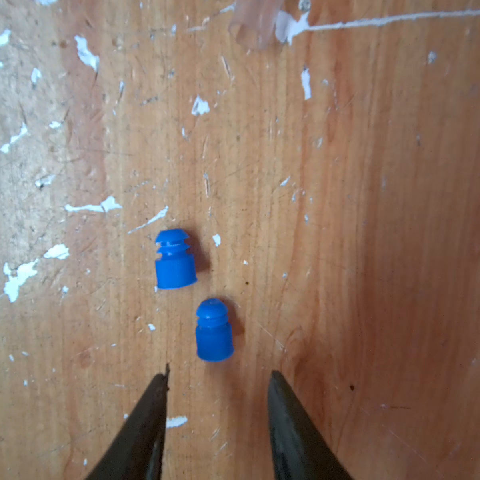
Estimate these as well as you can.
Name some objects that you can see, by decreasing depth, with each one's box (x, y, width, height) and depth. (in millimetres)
1. blue plastic plug: [195, 298, 39, 64], 113 mm
2. blue plastic plug: [155, 229, 42, 60], 105 mm
3. clear plastic tube: [228, 0, 54, 50], 104 mm

